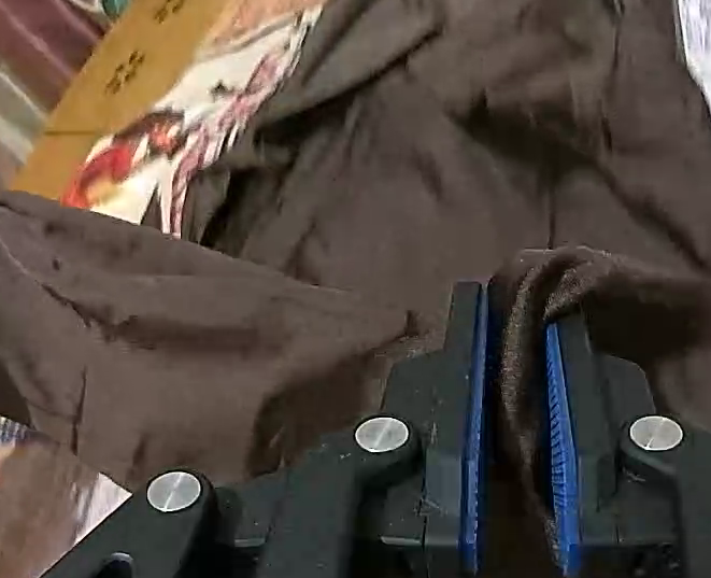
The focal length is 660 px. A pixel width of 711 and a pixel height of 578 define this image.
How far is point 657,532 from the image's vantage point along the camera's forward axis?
0.218 ft

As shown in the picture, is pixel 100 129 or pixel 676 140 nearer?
pixel 676 140

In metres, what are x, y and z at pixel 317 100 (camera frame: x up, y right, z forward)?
(0.106, -0.023, 0.371)

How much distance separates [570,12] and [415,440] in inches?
10.73

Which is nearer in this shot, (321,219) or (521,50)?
(521,50)

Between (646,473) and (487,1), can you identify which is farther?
(487,1)

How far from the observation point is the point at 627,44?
0.254 meters

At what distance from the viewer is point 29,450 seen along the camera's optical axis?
37.1cm

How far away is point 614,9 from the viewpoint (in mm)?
266

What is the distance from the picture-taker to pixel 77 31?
1.690 metres

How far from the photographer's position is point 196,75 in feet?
2.118

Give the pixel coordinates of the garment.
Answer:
(483, 98)

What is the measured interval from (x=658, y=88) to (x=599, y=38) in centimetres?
4.5

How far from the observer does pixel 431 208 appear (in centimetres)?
30.0

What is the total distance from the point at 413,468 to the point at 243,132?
1.114 ft

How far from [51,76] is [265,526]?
189.0cm

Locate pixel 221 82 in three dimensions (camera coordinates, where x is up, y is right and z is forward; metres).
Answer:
(0.188, -0.133, 0.604)

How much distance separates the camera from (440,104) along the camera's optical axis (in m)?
0.313
